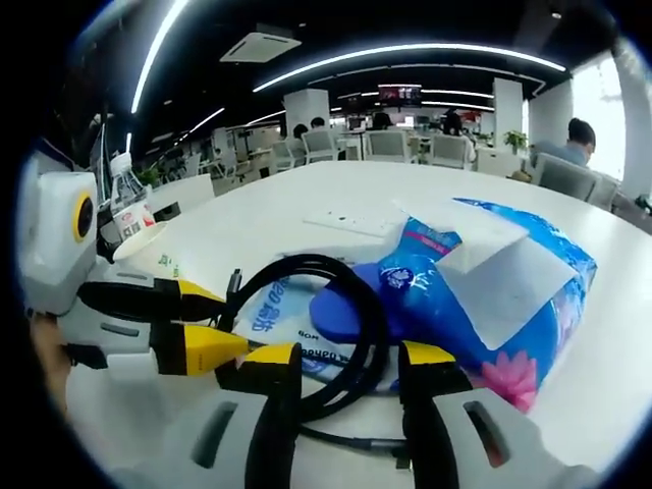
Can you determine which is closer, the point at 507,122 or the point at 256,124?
the point at 507,122

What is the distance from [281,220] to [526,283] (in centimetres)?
35.1

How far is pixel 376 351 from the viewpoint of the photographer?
0.12 m

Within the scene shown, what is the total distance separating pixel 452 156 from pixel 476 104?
3.29 meters

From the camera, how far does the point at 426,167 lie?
2.358ft

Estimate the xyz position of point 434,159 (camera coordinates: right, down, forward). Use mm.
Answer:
(1228, -1217, 2546)

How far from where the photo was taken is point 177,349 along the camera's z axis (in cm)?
8.1

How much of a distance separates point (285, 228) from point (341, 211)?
102 mm

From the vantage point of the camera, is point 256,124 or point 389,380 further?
point 256,124

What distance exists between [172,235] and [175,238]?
1.35 inches

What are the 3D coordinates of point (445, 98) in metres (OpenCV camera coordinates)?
(2.497, -3.696, 3.865)

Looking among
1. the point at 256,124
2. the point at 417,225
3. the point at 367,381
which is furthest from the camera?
the point at 256,124

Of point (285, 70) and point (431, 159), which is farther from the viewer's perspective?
point (285, 70)

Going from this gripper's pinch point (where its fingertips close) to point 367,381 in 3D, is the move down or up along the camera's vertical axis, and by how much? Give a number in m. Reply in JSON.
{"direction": "down", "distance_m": 0.019}

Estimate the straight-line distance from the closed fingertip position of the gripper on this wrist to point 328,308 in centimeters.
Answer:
3.7

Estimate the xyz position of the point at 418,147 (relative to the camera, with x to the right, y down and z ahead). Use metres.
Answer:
(1.087, -1.489, 2.753)

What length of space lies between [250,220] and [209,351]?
32.5cm

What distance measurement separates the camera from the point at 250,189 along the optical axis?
0.63 metres

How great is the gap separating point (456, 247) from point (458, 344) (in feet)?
0.17

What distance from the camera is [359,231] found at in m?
0.29

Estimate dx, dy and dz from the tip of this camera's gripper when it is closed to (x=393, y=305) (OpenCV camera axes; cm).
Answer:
(2.2, -1.9, 0.8)

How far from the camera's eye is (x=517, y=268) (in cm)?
7.5

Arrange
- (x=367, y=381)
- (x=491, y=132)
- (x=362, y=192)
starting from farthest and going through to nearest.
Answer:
(x=491, y=132), (x=362, y=192), (x=367, y=381)

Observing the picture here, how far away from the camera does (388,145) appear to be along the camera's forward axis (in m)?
2.41

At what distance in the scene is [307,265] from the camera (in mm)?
178

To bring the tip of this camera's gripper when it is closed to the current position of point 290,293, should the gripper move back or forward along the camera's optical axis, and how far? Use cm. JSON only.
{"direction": "forward", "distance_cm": 4.7}

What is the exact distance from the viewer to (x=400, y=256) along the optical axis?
5.62 inches
